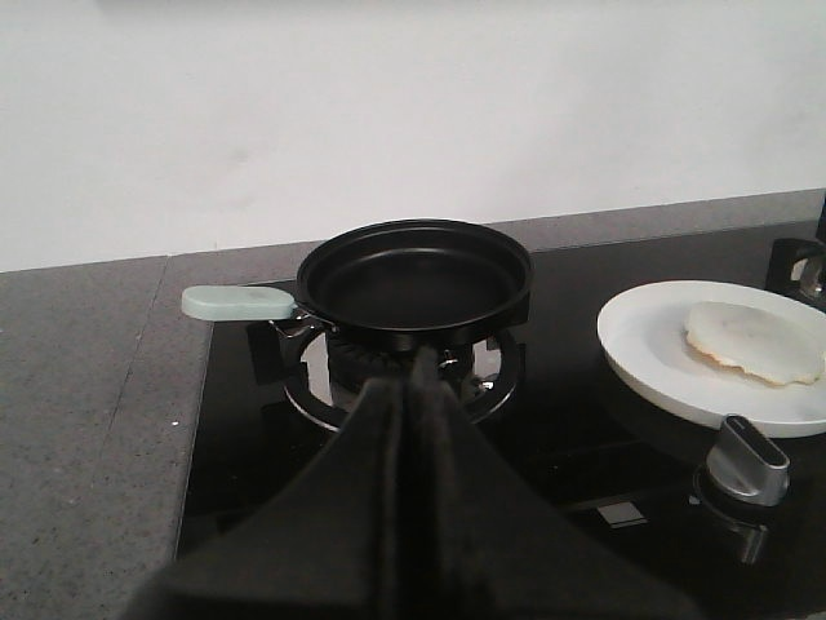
Of the pale green handle seen at 201,302 and the plate seen at 640,330, the one sitting further away is the plate.
Based on the photo, the length of the pale green handle seen at 201,302 is estimated at 65mm.
